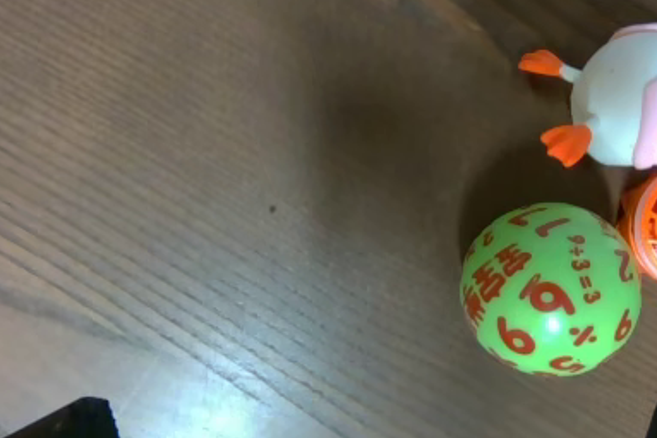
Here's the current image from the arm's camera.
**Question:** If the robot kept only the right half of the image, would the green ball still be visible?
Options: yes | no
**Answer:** yes

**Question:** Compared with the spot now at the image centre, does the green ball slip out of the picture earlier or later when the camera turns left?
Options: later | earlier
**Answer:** earlier

